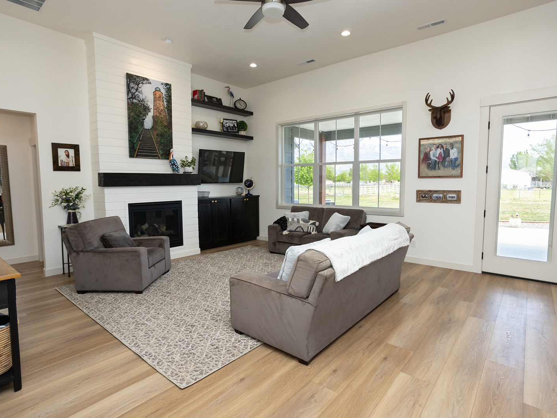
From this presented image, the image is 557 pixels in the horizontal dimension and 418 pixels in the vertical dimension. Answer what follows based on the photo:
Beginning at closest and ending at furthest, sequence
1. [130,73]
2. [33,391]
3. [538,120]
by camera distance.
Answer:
[33,391], [538,120], [130,73]

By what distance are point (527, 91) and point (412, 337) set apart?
11.4ft

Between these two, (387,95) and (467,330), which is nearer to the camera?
(467,330)

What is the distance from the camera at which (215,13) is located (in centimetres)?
385

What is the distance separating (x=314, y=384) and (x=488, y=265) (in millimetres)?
3527

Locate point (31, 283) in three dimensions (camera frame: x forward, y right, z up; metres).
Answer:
(4.04, -3.27, -0.98)

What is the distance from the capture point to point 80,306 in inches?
128

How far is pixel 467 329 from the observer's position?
8.95ft

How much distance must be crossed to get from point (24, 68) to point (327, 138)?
476 centimetres

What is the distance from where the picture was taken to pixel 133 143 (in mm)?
4871

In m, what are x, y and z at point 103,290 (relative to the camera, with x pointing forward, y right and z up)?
(3.64, -2.08, -0.97)

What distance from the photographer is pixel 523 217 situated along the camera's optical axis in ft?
13.1

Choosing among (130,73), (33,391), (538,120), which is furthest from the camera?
(130,73)

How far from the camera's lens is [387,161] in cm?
520

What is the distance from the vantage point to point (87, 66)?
15.2ft

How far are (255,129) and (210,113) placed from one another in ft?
3.49

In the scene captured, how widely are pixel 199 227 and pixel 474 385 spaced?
492 cm

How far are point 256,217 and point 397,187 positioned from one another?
10.5 ft

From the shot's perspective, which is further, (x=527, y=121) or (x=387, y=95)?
(x=387, y=95)

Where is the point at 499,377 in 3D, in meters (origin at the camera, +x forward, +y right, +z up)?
(2.07, 1.49, -1.13)

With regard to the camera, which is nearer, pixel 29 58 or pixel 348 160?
pixel 29 58

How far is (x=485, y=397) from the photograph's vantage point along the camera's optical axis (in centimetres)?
188

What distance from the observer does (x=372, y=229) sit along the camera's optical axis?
2991 mm
